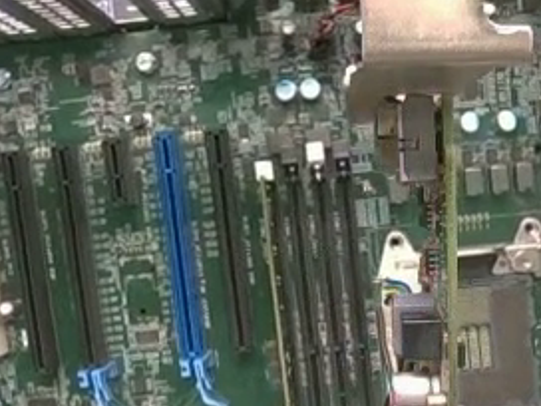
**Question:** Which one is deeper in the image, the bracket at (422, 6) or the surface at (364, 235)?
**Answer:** surface at (364, 235)

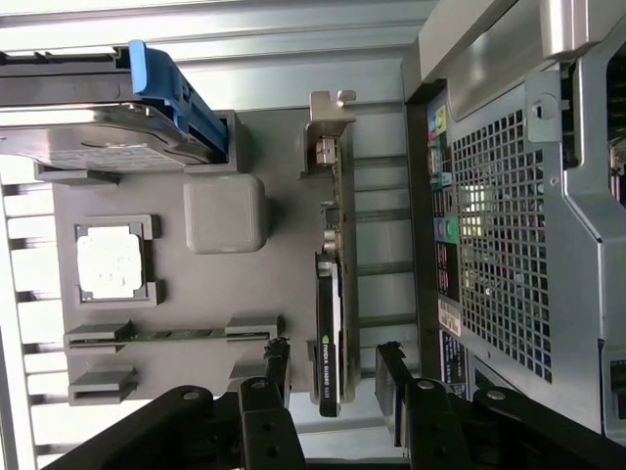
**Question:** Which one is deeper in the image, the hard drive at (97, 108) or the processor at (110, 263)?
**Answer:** processor

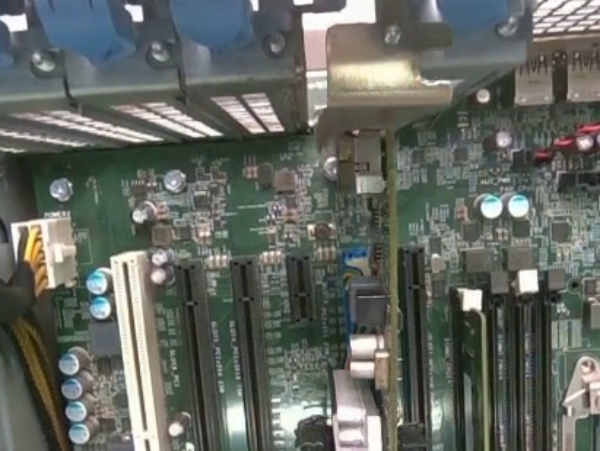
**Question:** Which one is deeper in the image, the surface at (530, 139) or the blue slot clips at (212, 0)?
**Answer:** surface at (530, 139)

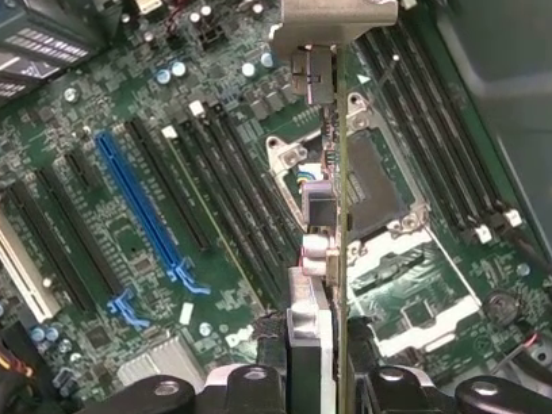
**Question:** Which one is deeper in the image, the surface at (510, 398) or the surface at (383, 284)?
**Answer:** surface at (383, 284)

